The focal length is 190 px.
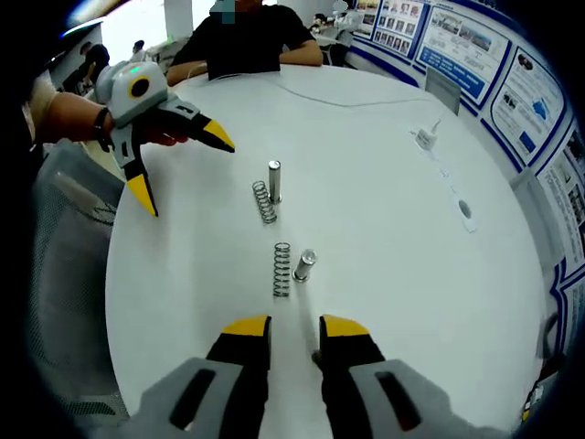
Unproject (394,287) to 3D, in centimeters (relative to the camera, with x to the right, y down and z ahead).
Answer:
(10.9, 6.8, 18.8)

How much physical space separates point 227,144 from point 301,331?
209 millimetres

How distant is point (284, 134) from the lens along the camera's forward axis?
287 mm

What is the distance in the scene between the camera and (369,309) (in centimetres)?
17.5

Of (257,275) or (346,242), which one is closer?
(257,275)

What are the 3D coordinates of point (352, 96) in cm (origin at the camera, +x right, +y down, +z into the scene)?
(14.4, -33.4, 40.1)

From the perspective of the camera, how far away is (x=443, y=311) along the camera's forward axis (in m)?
0.175

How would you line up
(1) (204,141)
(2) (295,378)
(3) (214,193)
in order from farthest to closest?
(3) (214,193) > (1) (204,141) > (2) (295,378)

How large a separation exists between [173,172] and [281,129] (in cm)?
18.6

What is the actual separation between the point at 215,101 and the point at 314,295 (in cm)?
43.5

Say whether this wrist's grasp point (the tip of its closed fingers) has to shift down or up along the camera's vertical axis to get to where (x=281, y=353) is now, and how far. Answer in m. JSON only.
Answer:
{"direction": "down", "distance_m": 0.055}

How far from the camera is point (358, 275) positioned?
19.2cm

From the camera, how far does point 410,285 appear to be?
0.622ft

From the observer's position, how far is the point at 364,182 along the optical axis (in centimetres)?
25.4

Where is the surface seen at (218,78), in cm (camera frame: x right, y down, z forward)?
(-23.4, -44.2, 41.5)

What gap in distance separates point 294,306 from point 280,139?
24.0 cm

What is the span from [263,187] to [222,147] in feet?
0.229

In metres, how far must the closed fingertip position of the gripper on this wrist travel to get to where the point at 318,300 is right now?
0.055

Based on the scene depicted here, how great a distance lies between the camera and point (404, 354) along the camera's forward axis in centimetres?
15.1

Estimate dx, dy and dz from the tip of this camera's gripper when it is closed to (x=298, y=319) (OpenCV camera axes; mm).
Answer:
(-2, 26, 41)

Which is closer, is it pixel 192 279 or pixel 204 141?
pixel 192 279

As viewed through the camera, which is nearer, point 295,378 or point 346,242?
point 295,378

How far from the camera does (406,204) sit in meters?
0.246

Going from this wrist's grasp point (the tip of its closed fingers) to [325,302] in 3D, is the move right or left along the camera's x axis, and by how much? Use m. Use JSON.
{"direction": "right", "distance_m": 0.025}

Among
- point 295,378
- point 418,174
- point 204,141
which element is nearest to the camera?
point 295,378

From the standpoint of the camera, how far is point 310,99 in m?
0.364

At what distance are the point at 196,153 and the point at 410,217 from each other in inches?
13.04
